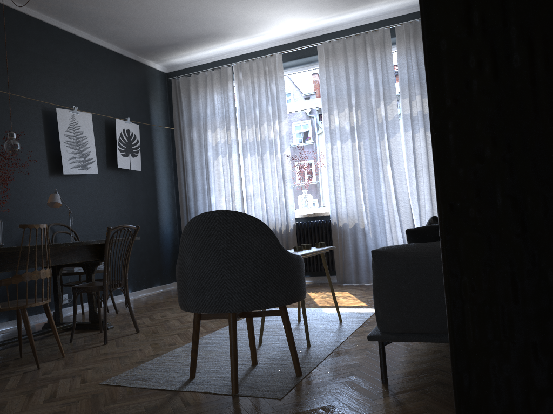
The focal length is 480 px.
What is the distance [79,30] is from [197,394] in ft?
14.7

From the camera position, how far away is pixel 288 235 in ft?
18.5

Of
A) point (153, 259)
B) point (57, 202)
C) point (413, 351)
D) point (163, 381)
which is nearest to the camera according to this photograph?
point (163, 381)

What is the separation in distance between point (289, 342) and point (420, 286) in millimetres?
701

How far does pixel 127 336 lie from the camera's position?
350 cm

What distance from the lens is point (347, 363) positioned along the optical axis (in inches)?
95.1

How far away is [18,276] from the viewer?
2.77 metres

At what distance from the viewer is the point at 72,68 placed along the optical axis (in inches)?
200

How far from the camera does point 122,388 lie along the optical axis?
2.30m

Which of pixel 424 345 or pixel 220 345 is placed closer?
pixel 424 345

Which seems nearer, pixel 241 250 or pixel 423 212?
pixel 241 250

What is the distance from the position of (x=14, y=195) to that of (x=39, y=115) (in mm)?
852

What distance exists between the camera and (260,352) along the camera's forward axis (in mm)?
2757

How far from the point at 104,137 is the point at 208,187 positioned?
4.57 ft

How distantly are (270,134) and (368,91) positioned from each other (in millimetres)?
1244

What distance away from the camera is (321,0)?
16.2 feet

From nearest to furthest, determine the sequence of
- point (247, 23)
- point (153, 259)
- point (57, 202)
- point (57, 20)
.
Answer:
point (57, 202) → point (57, 20) → point (247, 23) → point (153, 259)

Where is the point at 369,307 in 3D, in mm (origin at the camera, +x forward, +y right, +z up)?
(3891, 753, -756)

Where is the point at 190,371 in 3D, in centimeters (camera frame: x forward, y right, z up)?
(236, -42, -77)

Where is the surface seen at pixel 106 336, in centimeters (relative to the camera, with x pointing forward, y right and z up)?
(331, -117, -84)

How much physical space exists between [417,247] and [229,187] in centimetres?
426

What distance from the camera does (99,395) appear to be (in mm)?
2221

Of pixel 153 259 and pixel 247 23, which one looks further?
pixel 153 259
